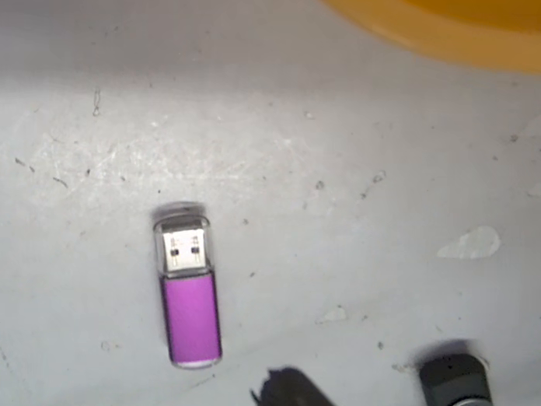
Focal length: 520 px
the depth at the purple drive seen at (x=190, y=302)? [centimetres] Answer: Close to 17.0cm.
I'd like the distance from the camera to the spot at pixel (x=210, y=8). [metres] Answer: 0.136m.
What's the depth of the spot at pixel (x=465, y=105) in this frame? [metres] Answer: Around 0.170m.
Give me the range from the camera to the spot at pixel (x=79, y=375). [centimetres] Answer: Around 18.3cm.
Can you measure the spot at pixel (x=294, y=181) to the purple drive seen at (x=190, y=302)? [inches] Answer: That's roughly 1.8in.
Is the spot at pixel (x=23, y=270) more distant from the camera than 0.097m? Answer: Yes
